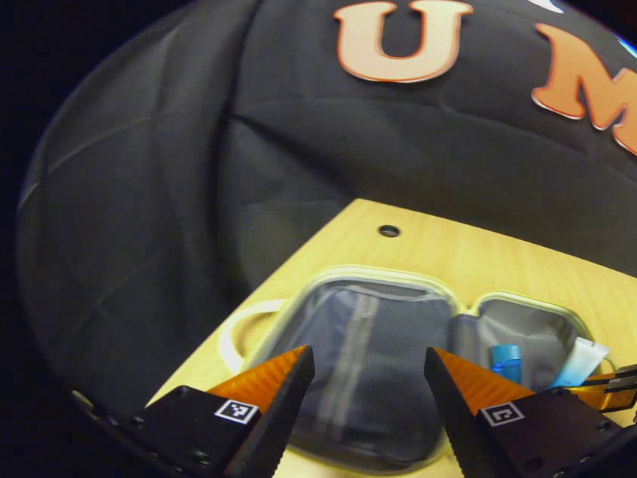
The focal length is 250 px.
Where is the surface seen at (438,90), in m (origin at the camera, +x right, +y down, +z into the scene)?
(0.234, -0.378, 0.383)

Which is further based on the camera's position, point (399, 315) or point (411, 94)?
point (411, 94)

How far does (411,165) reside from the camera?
21.59 inches

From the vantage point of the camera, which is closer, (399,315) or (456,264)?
(399,315)

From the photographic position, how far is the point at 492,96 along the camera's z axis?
32.4 cm

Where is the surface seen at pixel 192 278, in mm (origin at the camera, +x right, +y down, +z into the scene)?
(-445, 143, 749)

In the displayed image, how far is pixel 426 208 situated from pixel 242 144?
0.600m

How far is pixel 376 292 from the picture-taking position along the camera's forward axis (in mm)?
376

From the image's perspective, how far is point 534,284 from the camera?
40.6cm

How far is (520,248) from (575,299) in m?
0.252

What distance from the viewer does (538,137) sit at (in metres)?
0.316

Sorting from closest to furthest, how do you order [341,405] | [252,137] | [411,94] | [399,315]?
[341,405]
[399,315]
[411,94]
[252,137]

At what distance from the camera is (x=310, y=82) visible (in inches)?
20.24

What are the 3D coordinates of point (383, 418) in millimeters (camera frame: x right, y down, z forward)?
(60, 238, 200)

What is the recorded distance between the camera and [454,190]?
530mm

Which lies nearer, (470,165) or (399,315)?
(399,315)

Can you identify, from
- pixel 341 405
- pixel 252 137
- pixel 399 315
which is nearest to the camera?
pixel 341 405

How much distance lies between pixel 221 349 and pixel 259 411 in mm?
262

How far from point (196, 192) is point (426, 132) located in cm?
66.7

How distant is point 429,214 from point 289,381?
65.9cm

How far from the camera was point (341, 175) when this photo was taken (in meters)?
0.673

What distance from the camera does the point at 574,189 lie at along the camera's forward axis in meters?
0.320

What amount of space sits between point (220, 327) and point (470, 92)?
67.8 cm
